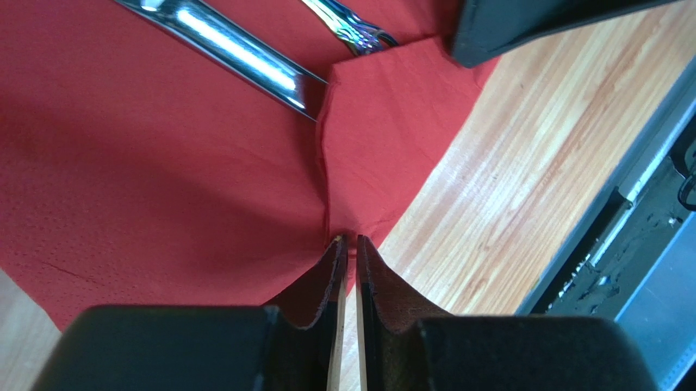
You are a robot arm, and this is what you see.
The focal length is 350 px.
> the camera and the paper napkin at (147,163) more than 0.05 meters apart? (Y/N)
Y
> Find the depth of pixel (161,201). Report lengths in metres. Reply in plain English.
0.110 meters or so.
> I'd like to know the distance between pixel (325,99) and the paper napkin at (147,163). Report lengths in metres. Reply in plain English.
It's about 0.060 meters.
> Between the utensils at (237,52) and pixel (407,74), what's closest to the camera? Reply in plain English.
It looks like the utensils at (237,52) is nearer.
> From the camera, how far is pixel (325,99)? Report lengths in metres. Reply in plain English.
0.123 meters, roughly.
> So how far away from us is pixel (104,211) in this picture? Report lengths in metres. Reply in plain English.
I'd say 0.104 meters.
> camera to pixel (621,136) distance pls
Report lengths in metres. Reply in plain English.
Approximately 0.231 meters.
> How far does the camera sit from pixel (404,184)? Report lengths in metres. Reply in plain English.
It's 0.153 meters away.
